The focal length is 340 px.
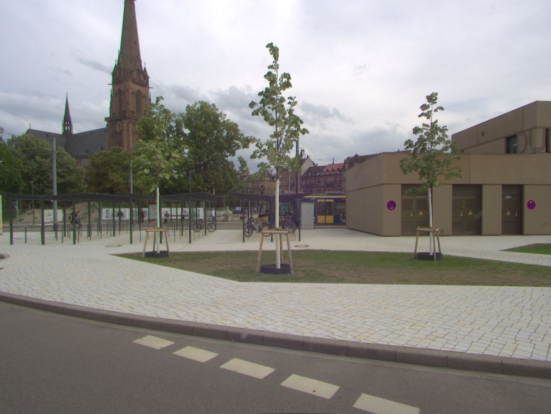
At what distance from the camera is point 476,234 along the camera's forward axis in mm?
19008

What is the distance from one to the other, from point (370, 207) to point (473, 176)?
6029 millimetres

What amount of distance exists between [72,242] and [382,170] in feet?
55.7

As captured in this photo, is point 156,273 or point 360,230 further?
point 360,230

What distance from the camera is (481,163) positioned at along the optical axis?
18.7m

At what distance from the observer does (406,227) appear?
744 inches

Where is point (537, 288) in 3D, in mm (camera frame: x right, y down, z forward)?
(5401, 1622, 6665)

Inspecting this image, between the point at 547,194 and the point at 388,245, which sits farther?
the point at 547,194

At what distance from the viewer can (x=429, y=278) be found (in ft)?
26.2

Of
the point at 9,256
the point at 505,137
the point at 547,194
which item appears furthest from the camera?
the point at 505,137

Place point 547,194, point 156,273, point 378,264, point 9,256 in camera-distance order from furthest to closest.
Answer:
point 547,194, point 9,256, point 378,264, point 156,273

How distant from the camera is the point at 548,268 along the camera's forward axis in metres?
9.26

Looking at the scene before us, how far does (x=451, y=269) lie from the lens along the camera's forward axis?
31.8ft

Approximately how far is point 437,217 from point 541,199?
6.33m

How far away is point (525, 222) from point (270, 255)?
15401 millimetres

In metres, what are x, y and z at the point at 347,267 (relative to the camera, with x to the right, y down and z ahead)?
(2.30, 1.85, 10.60)

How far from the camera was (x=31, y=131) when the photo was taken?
71578 millimetres

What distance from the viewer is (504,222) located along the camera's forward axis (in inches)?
752

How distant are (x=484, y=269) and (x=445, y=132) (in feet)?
15.9

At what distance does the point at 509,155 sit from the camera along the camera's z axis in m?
18.8

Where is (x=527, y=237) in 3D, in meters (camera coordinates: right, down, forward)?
(13.82, 1.62, 17.75)

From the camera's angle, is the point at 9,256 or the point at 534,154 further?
the point at 534,154

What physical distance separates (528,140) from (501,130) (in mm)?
2509
